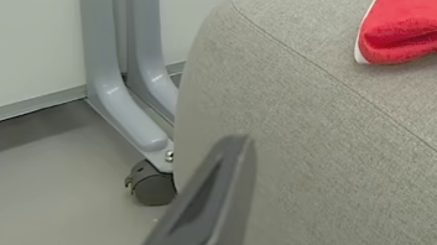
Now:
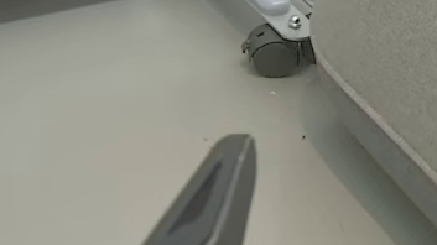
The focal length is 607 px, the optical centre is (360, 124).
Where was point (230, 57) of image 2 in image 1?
[119, 190]
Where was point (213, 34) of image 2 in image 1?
[107, 169]
